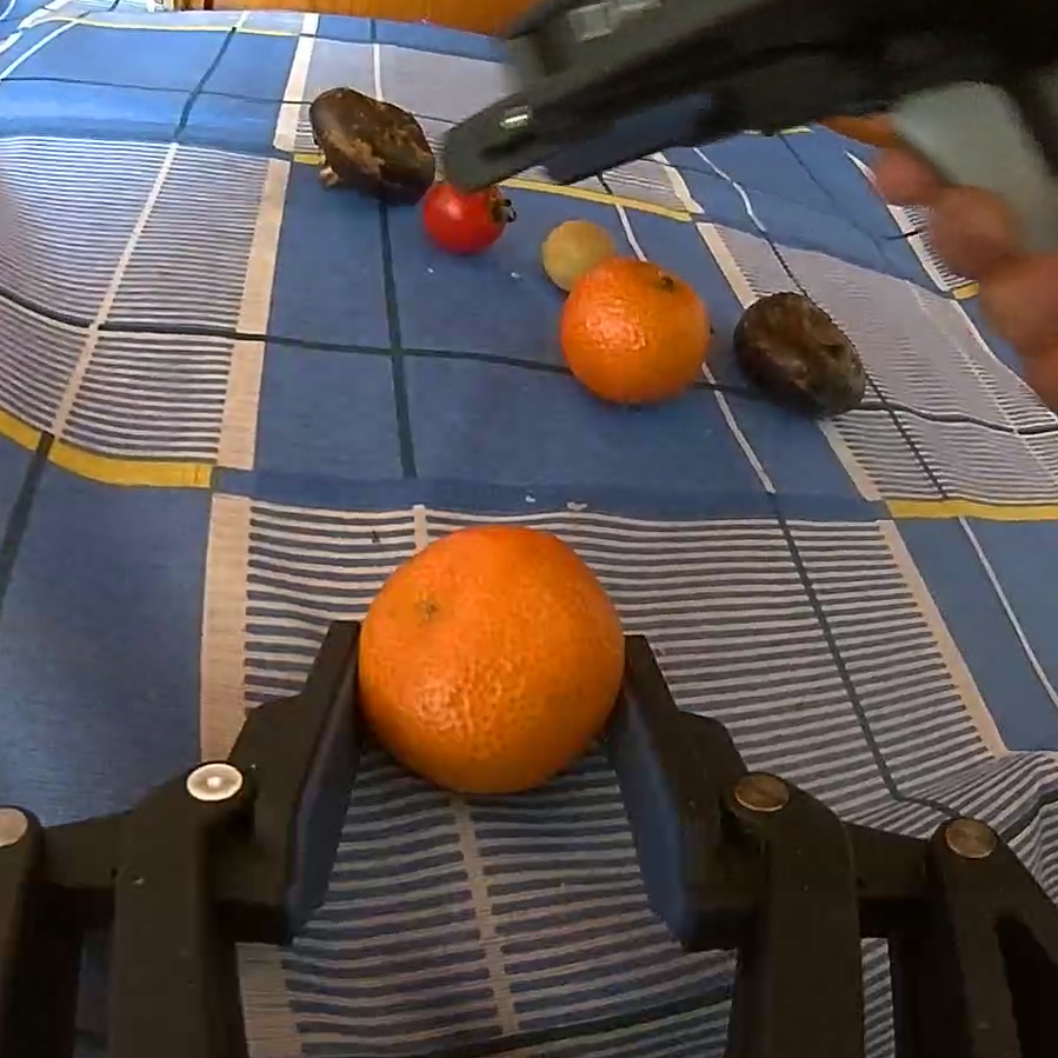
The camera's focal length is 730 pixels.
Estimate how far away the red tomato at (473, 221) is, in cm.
22.6
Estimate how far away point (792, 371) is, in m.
0.202
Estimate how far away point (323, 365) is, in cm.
17.2
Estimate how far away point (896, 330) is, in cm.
28.0
